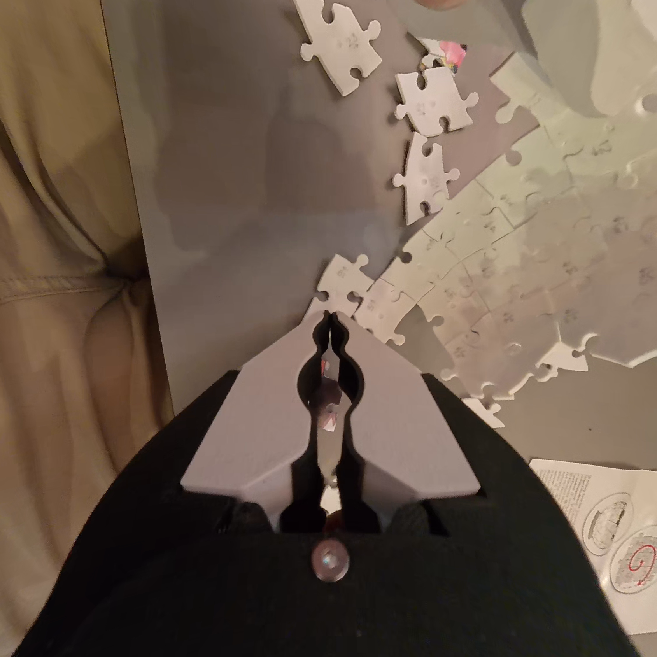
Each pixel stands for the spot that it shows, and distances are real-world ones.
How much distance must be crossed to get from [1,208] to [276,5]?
13.8cm

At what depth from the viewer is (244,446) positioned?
7.1 cm

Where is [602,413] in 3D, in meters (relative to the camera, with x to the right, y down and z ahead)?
(0.186, 0.059, 0.208)

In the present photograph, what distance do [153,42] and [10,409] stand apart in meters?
0.157

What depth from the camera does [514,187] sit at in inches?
5.06

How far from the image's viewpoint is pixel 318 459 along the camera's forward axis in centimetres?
16.7

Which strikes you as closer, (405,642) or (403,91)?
(405,642)

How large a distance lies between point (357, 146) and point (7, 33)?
139mm

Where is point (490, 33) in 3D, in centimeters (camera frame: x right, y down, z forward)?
(3.9, -7.0, 7.9)

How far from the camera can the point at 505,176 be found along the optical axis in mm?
129

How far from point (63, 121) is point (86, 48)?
30 mm

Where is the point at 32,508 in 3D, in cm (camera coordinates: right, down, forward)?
(-13.4, 8.2, 13.8)

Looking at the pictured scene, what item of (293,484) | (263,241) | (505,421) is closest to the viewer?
(293,484)

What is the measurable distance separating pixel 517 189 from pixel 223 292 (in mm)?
131

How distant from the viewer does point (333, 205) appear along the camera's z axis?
151mm

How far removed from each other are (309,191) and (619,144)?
0.358 ft

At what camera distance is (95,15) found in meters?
0.133

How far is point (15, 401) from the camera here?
0.424ft

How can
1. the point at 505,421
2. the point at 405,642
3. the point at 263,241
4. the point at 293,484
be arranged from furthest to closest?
the point at 505,421 → the point at 263,241 → the point at 293,484 → the point at 405,642

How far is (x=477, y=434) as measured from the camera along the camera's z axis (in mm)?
75

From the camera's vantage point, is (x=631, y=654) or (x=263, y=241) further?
(x=263, y=241)

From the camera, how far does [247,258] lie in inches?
5.75

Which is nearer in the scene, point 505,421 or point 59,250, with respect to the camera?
point 59,250
